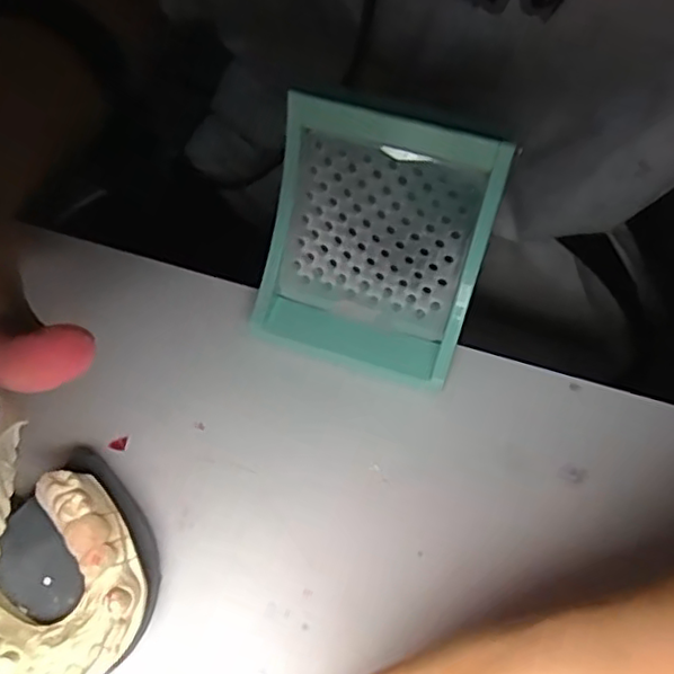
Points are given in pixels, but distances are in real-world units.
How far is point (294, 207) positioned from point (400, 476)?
104mm

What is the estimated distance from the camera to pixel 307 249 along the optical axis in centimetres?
25.5

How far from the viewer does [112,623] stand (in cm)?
19.9

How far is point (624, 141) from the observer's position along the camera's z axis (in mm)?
324

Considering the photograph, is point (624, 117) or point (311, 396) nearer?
point (311, 396)

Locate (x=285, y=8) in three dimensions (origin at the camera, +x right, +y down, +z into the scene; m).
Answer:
(-0.032, -0.203, 0.423)

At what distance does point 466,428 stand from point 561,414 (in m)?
0.035

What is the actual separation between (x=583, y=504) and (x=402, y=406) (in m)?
0.070

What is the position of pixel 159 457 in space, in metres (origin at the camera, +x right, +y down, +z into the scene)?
(-0.065, 0.044, 0.251)

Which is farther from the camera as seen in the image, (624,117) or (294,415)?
(624,117)

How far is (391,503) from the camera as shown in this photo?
23.9cm

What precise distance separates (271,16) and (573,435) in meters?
0.336

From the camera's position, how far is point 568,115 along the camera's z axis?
374 millimetres

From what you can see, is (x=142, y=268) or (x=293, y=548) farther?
(x=142, y=268)

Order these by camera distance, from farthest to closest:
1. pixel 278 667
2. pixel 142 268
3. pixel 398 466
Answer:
1. pixel 142 268
2. pixel 398 466
3. pixel 278 667

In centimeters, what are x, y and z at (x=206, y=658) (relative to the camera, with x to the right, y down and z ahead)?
(-4.2, 10.4, 22.2)

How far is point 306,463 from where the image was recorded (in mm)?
246

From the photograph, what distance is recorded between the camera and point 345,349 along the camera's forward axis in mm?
260

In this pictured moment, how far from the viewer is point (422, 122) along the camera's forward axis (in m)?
0.221

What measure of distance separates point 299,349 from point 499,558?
0.334 ft

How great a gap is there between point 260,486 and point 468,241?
0.113 metres

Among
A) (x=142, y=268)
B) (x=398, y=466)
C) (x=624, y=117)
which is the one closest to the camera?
(x=398, y=466)

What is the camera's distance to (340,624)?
225 millimetres
